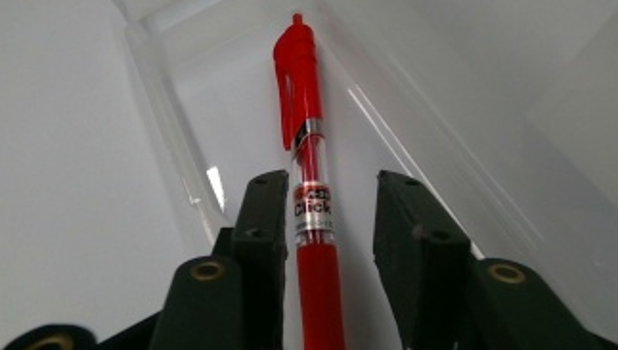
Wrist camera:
**please estimate depth for point (92, 44)
Use inches. Round it. Return JSON.**
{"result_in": 7}

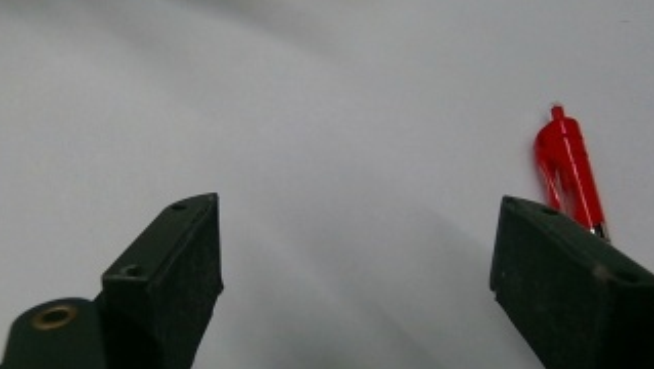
**please estimate depth for point (579, 167)
Use inches. Round it. Return JSON.**
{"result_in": 6}

